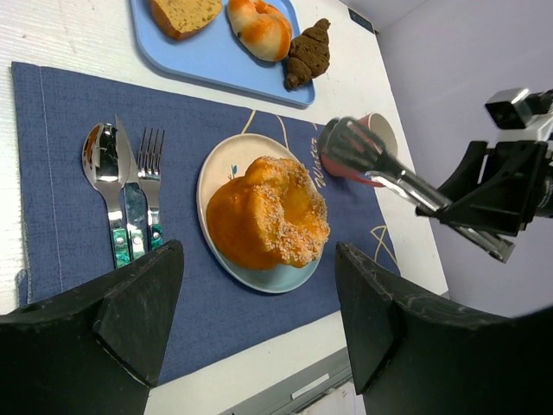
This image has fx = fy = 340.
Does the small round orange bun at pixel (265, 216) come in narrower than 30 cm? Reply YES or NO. YES
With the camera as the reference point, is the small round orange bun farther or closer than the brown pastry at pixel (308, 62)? Closer
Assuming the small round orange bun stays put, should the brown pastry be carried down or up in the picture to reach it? Down
